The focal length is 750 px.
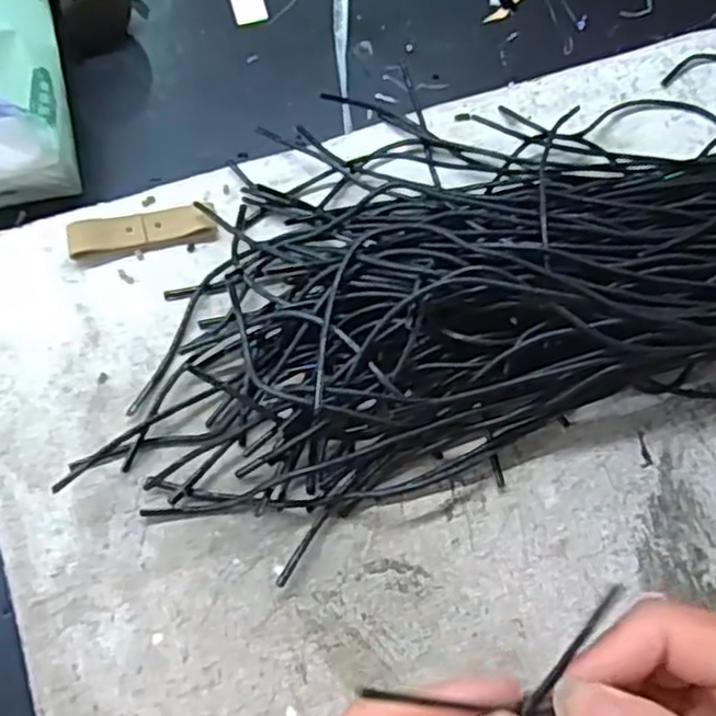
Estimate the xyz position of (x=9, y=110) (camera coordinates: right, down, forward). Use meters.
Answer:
(-0.142, -0.102, 0.311)

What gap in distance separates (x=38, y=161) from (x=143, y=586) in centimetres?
18.3

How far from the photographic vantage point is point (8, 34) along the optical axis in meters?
0.316

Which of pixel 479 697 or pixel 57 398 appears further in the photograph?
pixel 57 398

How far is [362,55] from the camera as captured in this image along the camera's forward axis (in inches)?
15.98

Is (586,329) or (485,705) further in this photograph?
(586,329)

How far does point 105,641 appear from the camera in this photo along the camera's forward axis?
10.70 inches

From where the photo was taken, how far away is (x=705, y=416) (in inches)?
11.99

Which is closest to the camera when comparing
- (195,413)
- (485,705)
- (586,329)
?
(485,705)

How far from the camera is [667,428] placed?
0.303 metres

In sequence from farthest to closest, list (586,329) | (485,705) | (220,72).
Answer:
(220,72)
(586,329)
(485,705)

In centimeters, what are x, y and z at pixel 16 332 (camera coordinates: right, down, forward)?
(-13.8, -1.1, 31.4)

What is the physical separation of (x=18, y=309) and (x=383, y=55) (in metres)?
0.230

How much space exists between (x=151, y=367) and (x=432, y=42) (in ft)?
0.791

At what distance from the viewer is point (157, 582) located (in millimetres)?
279

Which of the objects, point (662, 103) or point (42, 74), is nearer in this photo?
point (42, 74)

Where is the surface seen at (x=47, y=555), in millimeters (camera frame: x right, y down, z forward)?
(-111, 70, 281)

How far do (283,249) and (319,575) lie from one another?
12.9 centimetres

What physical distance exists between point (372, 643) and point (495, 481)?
7.4cm

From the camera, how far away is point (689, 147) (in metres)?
0.352

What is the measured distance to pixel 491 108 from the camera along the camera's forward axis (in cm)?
35.9

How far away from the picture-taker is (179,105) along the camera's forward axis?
1.301ft

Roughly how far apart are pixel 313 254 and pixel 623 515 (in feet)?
0.525
